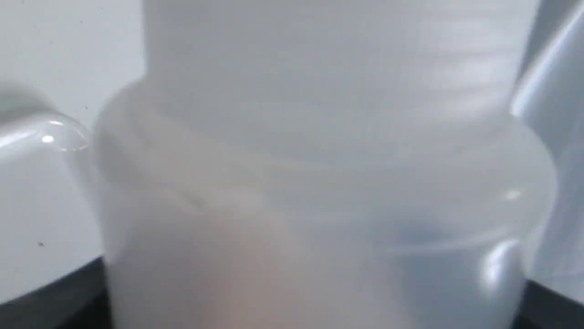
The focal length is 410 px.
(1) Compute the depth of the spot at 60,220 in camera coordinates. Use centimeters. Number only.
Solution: 24.4
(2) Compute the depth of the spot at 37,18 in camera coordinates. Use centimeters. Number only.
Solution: 25.3
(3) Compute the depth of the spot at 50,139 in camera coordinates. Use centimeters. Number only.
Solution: 24.8
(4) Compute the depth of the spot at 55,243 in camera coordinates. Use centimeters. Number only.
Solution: 23.8
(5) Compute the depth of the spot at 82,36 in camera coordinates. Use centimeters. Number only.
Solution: 28.3
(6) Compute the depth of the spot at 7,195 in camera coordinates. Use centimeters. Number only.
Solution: 21.9
